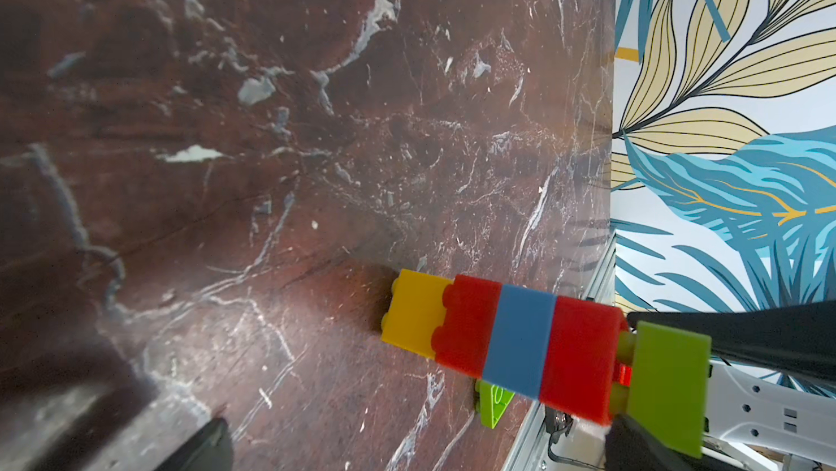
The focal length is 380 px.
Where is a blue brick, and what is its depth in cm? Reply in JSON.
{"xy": [516, 348], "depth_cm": 13.1}
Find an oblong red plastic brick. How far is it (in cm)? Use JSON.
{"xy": [471, 296], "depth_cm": 14.9}
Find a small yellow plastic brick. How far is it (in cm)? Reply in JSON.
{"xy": [414, 317], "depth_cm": 16.5}
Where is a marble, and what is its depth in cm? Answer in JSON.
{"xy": [267, 91], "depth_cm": 12.4}
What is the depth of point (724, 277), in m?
0.644
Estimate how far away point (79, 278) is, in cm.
8.9
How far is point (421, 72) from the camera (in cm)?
19.0
